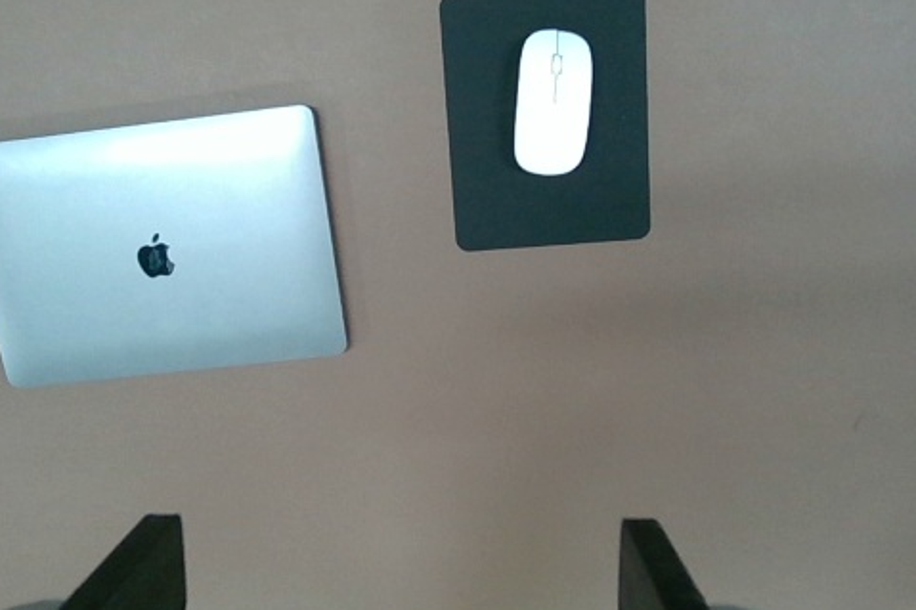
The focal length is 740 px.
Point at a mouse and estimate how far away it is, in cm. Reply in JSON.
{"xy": [553, 65], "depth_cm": 57.4}
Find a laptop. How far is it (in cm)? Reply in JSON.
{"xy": [142, 249], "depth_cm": 62.8}
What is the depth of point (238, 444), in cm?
67.2
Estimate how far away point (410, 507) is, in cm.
68.5
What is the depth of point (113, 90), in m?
0.609
